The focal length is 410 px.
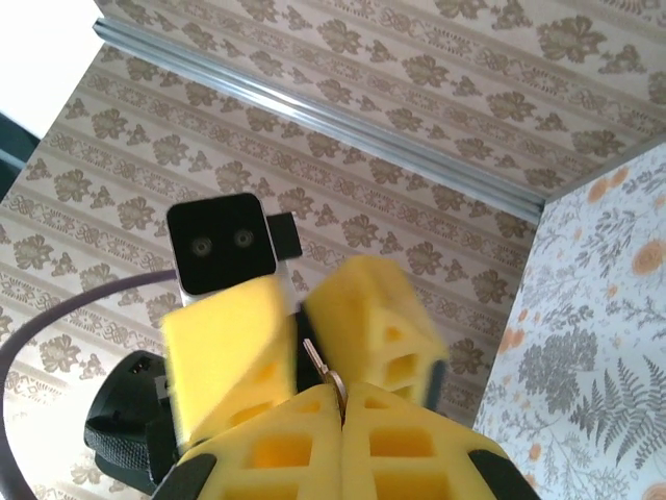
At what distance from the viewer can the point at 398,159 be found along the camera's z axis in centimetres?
80.8

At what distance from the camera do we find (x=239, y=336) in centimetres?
8.8

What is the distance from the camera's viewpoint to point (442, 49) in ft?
1.785

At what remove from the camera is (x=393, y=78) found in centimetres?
64.1

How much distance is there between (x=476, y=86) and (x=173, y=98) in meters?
0.594

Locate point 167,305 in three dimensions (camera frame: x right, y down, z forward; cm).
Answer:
(-31.1, 10.3, 74.4)

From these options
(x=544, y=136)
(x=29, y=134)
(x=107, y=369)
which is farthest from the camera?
(x=29, y=134)

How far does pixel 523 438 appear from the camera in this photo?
502mm

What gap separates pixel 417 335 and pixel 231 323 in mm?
44

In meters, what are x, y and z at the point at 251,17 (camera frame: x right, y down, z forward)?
(-0.134, -0.368, 0.639)

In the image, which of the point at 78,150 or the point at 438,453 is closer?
the point at 438,453

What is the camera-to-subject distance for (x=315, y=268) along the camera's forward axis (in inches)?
30.52

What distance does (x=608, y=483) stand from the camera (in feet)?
1.173

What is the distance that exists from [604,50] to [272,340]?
21.09 inches

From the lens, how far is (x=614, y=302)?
1.460ft

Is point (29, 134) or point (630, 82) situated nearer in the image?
point (630, 82)

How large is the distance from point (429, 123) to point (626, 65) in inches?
12.19

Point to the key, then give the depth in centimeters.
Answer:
(338, 385), 8.8 centimeters
